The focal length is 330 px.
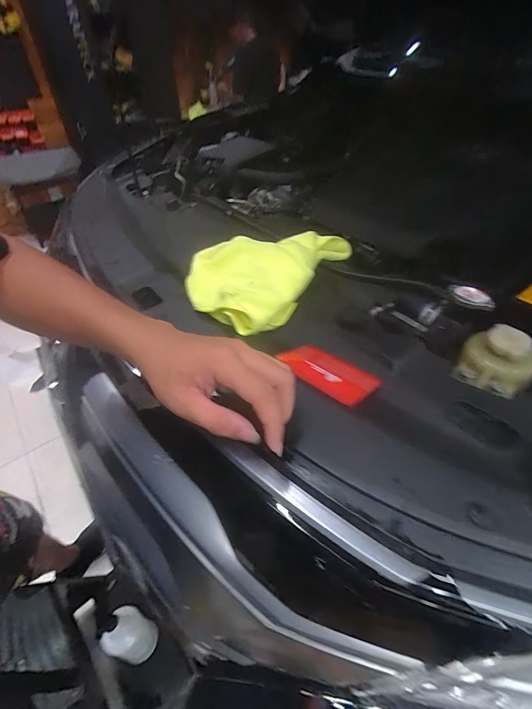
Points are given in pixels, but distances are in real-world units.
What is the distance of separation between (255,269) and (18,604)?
889 millimetres

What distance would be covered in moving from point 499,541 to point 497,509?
0.068 feet

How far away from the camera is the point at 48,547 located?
3.579ft

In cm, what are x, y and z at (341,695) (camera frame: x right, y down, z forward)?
(6.0, 27.1, 26.6)

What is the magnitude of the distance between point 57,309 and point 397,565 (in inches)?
14.59

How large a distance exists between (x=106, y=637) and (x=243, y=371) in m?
0.79

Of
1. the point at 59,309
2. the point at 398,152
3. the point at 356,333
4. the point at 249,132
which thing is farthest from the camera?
the point at 249,132

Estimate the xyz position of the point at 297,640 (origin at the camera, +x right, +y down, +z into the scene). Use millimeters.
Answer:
(25, 229, 268)

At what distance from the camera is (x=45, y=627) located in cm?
71.8

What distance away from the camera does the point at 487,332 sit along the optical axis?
38.0 cm

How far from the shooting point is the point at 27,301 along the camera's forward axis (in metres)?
0.34

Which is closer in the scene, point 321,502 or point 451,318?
point 321,502

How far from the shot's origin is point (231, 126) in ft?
3.67

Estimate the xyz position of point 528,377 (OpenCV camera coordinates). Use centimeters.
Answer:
(27.2, 2.4, 34.7)

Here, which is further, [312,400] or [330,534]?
[312,400]

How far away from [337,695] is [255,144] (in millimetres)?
1216

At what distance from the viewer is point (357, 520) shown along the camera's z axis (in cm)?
25.9

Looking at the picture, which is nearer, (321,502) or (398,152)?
(321,502)

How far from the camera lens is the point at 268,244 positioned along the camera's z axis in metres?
0.49

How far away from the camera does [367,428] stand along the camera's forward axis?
12.40 inches

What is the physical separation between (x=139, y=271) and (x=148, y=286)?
1.64 inches

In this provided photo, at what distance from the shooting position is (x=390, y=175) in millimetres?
736

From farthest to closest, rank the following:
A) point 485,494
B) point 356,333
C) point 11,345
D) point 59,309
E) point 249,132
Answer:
point 11,345
point 249,132
point 356,333
point 59,309
point 485,494
